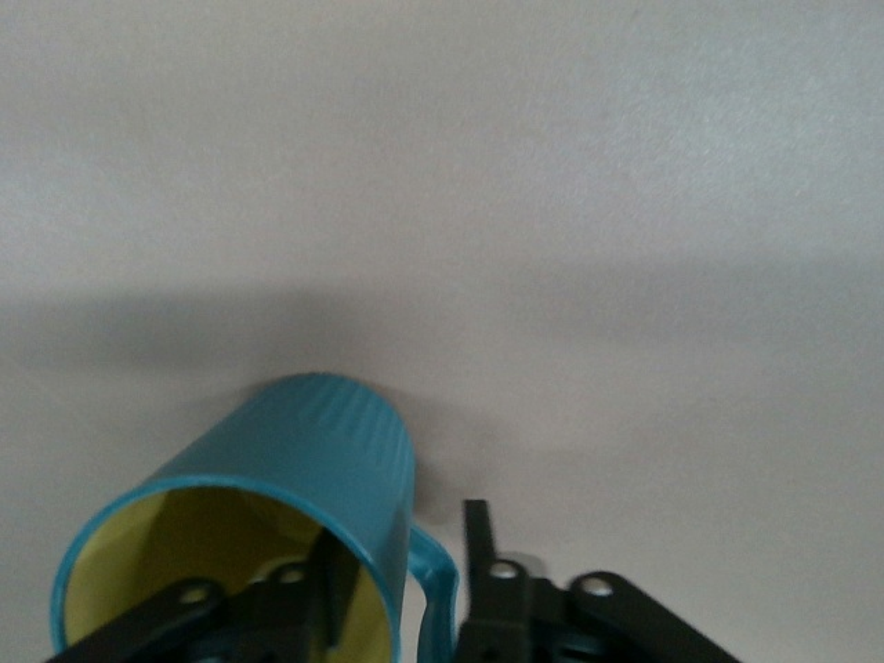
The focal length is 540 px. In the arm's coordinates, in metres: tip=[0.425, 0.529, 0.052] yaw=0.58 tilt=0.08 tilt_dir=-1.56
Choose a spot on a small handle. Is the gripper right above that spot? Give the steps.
Small handle: pixel (439, 587)
Where the gripper would land: (410, 528)
Gap right in the picture ≈ 0.008 m
Gap up in the picture ≈ -0.034 m
Picture right, in the arm's axes = (cos(yaw), sin(yaw)) = (cos(0.58), sin(0.58)) = (0.836, 0.548)
Picture up, in the arm's axes = (-sin(yaw), cos(yaw)) = (-0.548, 0.836)
Move = gap right × picture right + gap up × picture up = 0.008 × (0.836, 0.548) + (-0.034) × (-0.548, 0.836) = (0.025, -0.024) m
Target = tip + move = (0.425, 0.529) + (0.025, -0.024) = (0.450, 0.505) m
Distance to move = √(0.025² + (-0.024)²) = 0.035 m
Lined up (within 0.02 m)? 0.035 ≥ 0.02, so no
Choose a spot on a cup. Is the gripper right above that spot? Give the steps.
Cup: pixel (311, 449)
Where the gripper would land: (410, 528)
Gap right in the picture ≈ -0.025 m
Gap up in the picture ≈ 0.031 m
Picture right, in the arm's axes = (cos(yaw), sin(yaw)) = (cos(0.58), sin(0.58)) = (0.836, 0.548)
Picture up, in the arm's axes = (-sin(yaw), cos(yaw)) = (-0.548, 0.836)
Move = gap right × picture right + gap up × picture up = -0.025 × (0.836, 0.548) + 0.031 × (-0.548, 0.836) = (-0.038, 0.012) m
Target = tip + move = (0.425, 0.529) + (-0.038, 0.012) = (0.387, 0.541) m
Distance to move = √((-0.038)² + 0.012²) = 0.040 m
Lined up (within 0.02 m)? 0.040 ≥ 0.02, so no
